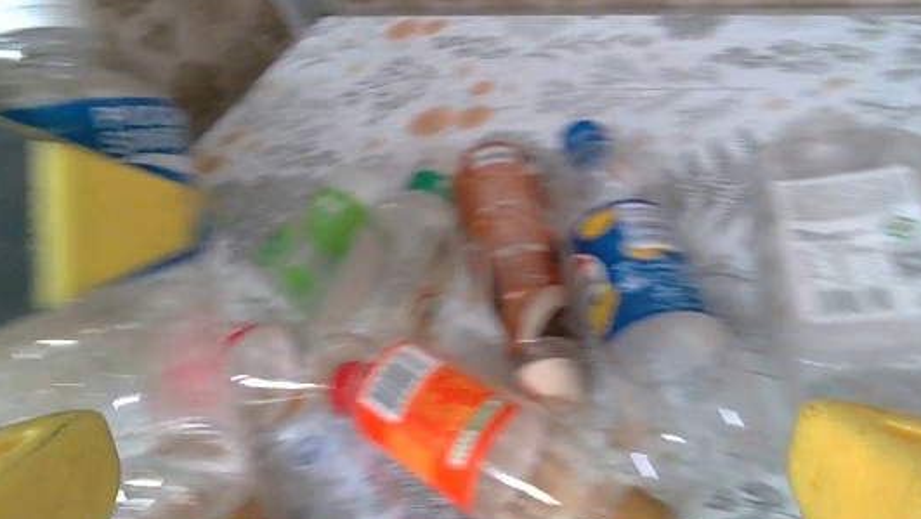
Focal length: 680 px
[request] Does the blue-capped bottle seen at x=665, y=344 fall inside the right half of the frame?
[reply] yes
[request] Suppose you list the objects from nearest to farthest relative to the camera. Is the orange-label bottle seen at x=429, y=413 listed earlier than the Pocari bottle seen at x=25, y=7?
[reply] no
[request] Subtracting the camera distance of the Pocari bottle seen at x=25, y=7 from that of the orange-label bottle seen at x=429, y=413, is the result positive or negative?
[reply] positive
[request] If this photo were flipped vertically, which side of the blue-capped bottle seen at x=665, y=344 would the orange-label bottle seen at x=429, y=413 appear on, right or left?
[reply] left
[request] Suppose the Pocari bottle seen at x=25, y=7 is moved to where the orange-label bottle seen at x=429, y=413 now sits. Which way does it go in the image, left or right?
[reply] right
